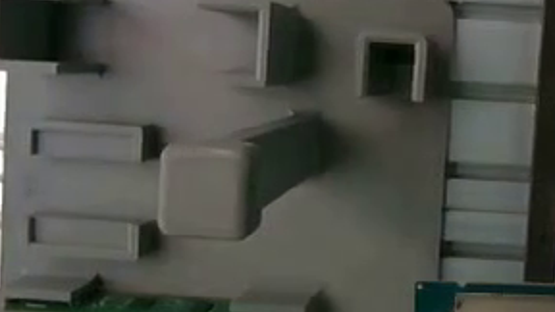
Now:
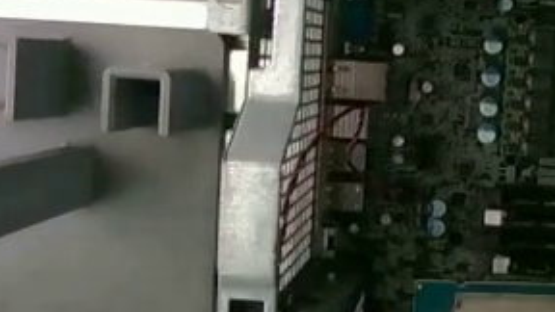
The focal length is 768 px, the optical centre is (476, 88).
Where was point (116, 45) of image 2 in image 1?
[345, 12]
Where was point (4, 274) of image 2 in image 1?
[228, 244]
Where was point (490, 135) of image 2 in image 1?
out of view
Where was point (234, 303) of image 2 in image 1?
out of view
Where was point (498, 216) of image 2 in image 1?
out of view
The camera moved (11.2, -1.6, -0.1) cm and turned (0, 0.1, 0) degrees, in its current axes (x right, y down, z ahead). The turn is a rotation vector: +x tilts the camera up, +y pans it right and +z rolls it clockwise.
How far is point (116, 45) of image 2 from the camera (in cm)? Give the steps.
In image 1: (345, 12)
Lens distortion: small
Corrected for the turn = (345, 12) rotated by (0, -0.1, 0) degrees = (344, 12)
Shift in x = 344 - 116 = 228 px
Pixels from centre = 344 - 476 = -132 px
Depth = (focal length · move right - pixels from centre · move ahead) / shift = (768 · 11.2 - (-132) · (-0.1)) / 228 = (8601.6 - 13.2) / 228 = 8588.4 / 228 = 37.7 cm
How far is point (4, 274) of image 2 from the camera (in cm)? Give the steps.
In image 1: (228, 244)
Lens distortion: too large to triangulate
Depth by eye ≈ 37.8 cm
